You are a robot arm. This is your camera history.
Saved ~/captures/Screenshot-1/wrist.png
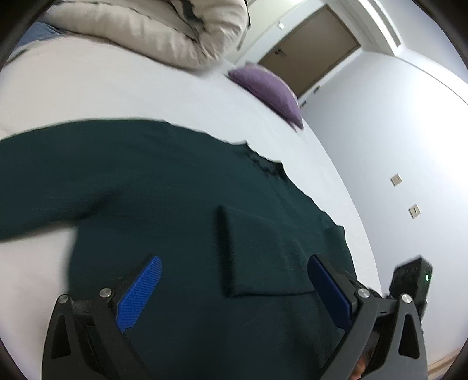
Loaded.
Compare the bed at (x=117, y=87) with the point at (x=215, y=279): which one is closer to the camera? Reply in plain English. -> Between the bed at (x=117, y=87) and the point at (x=215, y=279), the one more in the foreground is the point at (x=215, y=279).
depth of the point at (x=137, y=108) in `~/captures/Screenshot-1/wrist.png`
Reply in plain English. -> Looking through the camera, the point at (x=137, y=108) in `~/captures/Screenshot-1/wrist.png` is about 0.22 meters away.
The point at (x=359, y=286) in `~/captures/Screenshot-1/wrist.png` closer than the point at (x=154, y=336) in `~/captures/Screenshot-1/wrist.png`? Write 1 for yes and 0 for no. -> 1
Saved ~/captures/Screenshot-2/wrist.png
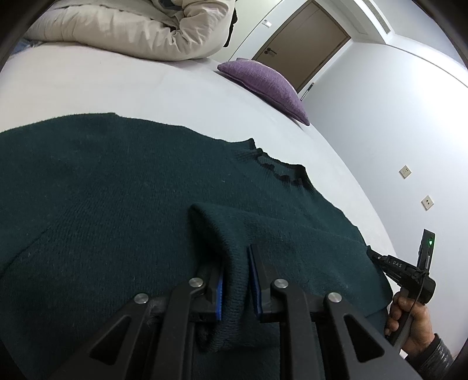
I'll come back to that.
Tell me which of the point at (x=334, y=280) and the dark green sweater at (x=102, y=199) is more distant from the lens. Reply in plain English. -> Of the two, the point at (x=334, y=280) and the dark green sweater at (x=102, y=199), the farther is the point at (x=334, y=280).
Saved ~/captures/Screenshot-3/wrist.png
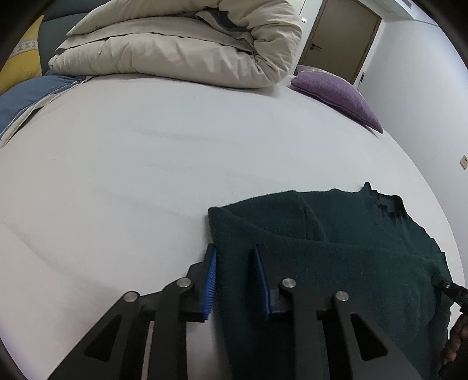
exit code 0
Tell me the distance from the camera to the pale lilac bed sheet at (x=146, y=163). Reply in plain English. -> Along the camera's viewing axis, the pale lilac bed sheet at (x=146, y=163) is 0.16 meters out.
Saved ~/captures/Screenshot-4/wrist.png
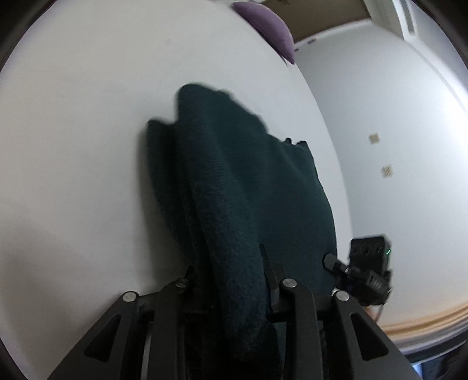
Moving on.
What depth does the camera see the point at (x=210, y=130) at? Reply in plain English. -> The estimated depth of the point at (x=210, y=130) from the camera is 0.10 meters.
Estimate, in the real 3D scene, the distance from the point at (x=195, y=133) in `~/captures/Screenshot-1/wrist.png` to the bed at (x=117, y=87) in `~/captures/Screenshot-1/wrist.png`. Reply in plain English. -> The real-world distance between the point at (x=195, y=133) in `~/captures/Screenshot-1/wrist.png` and the bed at (x=117, y=87) in `~/captures/Screenshot-1/wrist.png` is approximately 0.18 meters.
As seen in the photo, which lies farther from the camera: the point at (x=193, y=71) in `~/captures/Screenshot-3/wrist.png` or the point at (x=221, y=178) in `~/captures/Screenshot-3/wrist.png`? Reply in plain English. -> Seen from the camera, of the point at (x=193, y=71) in `~/captures/Screenshot-3/wrist.png` and the point at (x=221, y=178) in `~/captures/Screenshot-3/wrist.png` the further one is the point at (x=193, y=71) in `~/captures/Screenshot-3/wrist.png`.
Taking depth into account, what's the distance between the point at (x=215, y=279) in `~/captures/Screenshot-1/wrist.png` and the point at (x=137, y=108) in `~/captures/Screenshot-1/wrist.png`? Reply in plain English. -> In the real scene, the point at (x=215, y=279) in `~/captures/Screenshot-1/wrist.png` and the point at (x=137, y=108) in `~/captures/Screenshot-1/wrist.png` are separated by 0.27 meters, point to point.
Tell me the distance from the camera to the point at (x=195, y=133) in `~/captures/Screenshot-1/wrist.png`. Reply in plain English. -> Judging by eye, the point at (x=195, y=133) in `~/captures/Screenshot-1/wrist.png` is 0.25 meters from the camera.
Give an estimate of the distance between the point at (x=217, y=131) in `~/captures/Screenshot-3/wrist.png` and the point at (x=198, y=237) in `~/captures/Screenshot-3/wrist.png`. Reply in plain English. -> The segment joining the point at (x=217, y=131) in `~/captures/Screenshot-3/wrist.png` and the point at (x=198, y=237) in `~/captures/Screenshot-3/wrist.png` has a length of 0.15 meters.
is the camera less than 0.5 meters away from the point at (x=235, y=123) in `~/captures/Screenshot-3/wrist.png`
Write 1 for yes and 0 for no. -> 1
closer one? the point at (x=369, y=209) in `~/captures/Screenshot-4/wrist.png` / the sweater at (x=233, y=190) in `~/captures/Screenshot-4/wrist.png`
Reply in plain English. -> In the comparison between the point at (x=369, y=209) in `~/captures/Screenshot-4/wrist.png` and the sweater at (x=233, y=190) in `~/captures/Screenshot-4/wrist.png`, the closer to the camera is the sweater at (x=233, y=190) in `~/captures/Screenshot-4/wrist.png`.
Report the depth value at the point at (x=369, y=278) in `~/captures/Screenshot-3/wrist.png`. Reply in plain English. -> The depth of the point at (x=369, y=278) in `~/captures/Screenshot-3/wrist.png` is 0.12 meters.
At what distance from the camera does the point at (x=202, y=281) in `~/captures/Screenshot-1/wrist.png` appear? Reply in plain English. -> The estimated depth of the point at (x=202, y=281) in `~/captures/Screenshot-1/wrist.png` from the camera is 0.15 meters.
